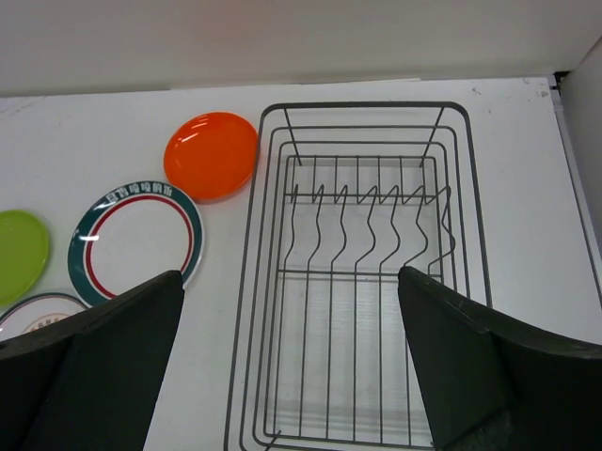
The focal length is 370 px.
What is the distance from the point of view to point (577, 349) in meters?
0.065

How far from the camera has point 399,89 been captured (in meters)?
0.588

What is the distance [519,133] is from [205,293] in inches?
19.89

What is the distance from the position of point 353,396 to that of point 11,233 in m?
0.551

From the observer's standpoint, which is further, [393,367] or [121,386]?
[393,367]

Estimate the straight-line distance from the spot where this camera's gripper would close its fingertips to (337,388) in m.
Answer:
0.345

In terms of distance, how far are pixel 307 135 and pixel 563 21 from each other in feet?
1.245

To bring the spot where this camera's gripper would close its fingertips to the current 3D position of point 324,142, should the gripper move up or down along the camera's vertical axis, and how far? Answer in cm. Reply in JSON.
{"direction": "up", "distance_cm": 14.1}

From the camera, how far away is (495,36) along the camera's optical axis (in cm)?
52.2

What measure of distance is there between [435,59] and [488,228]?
27.3cm

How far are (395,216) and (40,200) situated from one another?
21.53 inches

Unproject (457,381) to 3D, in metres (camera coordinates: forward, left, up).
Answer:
(0.092, -0.039, -0.038)

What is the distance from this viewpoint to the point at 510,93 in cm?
56.6

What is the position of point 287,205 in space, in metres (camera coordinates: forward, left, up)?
(0.536, 0.022, 0.033)

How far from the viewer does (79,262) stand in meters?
0.520

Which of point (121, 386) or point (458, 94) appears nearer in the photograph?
point (121, 386)

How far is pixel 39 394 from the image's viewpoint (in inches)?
2.72

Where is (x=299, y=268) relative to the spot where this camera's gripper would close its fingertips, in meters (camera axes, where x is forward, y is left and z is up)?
(0.352, -0.001, -0.035)

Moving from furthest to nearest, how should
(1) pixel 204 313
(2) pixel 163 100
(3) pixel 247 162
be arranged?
(2) pixel 163 100 → (3) pixel 247 162 → (1) pixel 204 313

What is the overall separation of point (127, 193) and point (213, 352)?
0.268m

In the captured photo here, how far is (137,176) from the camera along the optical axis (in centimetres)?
57.8

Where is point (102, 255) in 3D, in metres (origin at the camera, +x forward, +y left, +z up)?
(0.530, 0.288, -0.039)

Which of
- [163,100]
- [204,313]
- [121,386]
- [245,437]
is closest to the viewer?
[121,386]

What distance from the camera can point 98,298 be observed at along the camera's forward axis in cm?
50.1

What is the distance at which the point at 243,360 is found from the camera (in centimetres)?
46.7

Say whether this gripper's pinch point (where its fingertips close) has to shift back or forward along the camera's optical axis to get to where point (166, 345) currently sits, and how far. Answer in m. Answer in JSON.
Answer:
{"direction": "back", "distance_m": 0.019}
